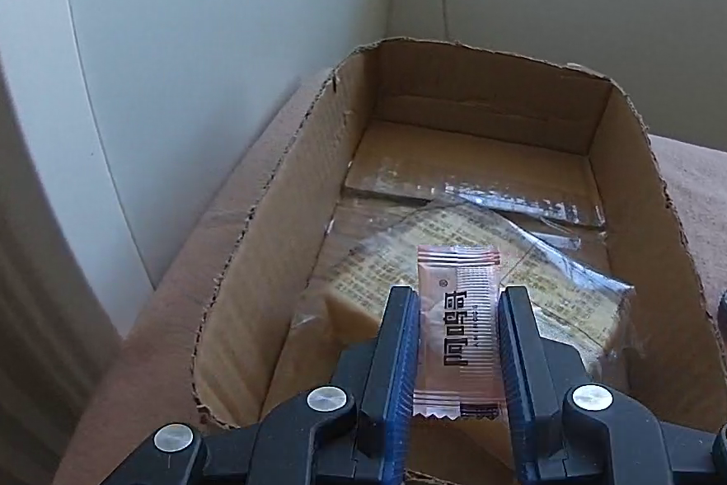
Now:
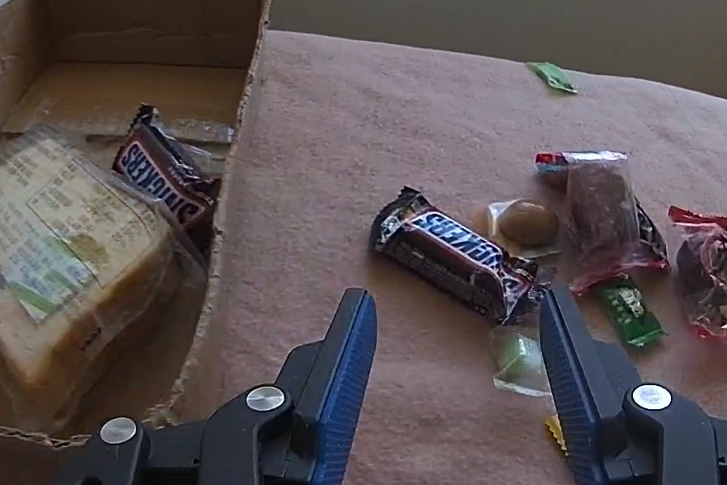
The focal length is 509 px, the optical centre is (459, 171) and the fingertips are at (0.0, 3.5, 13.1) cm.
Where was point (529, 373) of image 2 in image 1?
out of view
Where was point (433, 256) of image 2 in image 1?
out of view
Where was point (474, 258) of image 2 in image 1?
out of view
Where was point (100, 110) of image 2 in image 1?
[456, 179]
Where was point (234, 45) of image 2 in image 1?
[573, 132]
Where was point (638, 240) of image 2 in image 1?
out of view
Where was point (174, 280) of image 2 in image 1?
[617, 349]
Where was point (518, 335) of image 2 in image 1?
out of view
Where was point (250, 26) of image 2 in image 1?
[593, 117]
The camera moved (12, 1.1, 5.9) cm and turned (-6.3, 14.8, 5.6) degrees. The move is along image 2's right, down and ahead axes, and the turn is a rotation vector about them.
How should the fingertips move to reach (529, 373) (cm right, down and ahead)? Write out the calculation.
In image 1: out of view, so can't triangulate
Estimated depth ≈ 19.0 cm
Right of the camera ≈ 2.8 cm
Down from the camera ≈ 8.0 cm
From the fingertips = (right, down, depth) − fingertips = (2.8, 8.0, 19.0) − (0.0, 3.5, 13.1) = (2.8, 4.5, 5.9) cm
Between the fingers? no
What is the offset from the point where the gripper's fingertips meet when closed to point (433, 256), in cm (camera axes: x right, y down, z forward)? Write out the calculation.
In image 1: out of view, so can't triangulate
Estimated depth ≈ 20.8 cm
Right of the camera = (x − centre x) × depth / focal length = (433 − 459) × 20.8 / 509 = -1.1 cm
Down from the camera = (y − centre y) × depth / focal length = (256 − 171) × 20.8 / 509 = 3.5 cm
From the fingertips = (right, down, depth) − fingertips = (-1.1, 3.5, 20.8) − (0.0, 3.5, 13.1) = (-1.1, 0.0, 7.7) cm
Between the fingers? no
